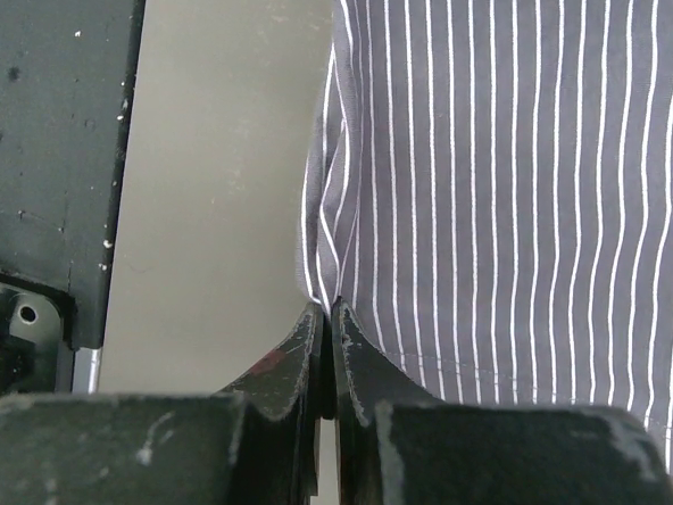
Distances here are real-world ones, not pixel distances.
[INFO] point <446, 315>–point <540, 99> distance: 8.0 centimetres
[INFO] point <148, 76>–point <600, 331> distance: 18.8 centimetres
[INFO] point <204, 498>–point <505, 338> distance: 15.3 centimetres
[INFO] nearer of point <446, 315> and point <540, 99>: Point <540, 99>
